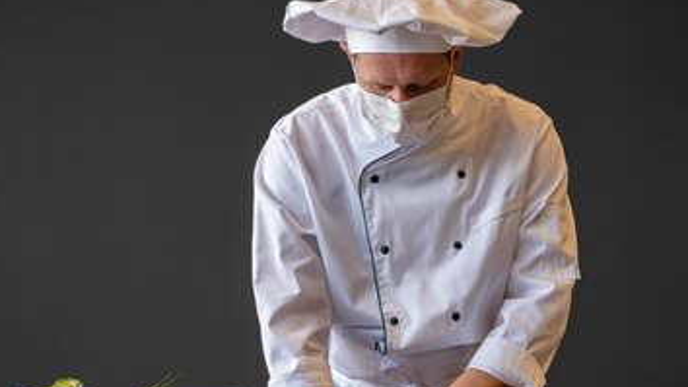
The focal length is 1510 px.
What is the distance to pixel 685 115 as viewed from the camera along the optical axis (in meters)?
4.51

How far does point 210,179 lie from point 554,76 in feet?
3.49

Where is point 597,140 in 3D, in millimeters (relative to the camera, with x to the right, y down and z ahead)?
(760, -158, 4485)

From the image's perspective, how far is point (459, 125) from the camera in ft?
8.80

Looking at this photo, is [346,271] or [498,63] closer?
[346,271]

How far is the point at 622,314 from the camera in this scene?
4446mm

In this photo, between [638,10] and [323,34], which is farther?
[638,10]

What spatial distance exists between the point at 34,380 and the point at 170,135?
80 centimetres

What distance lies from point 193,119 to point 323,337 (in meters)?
1.91

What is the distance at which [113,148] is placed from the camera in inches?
173

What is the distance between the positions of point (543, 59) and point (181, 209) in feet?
3.80

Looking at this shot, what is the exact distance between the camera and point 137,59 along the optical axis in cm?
440

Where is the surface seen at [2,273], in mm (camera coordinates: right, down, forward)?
(-968, 227, 4338)

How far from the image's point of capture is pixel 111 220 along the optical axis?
172 inches

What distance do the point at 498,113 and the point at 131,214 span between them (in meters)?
1.88

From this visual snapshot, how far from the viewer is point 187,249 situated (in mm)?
4373

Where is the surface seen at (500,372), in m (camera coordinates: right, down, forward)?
(0.26, 0.30, 2.48)

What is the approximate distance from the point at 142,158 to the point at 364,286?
1.83 m

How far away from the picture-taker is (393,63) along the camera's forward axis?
2.45m

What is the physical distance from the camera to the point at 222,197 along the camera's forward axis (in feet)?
14.4
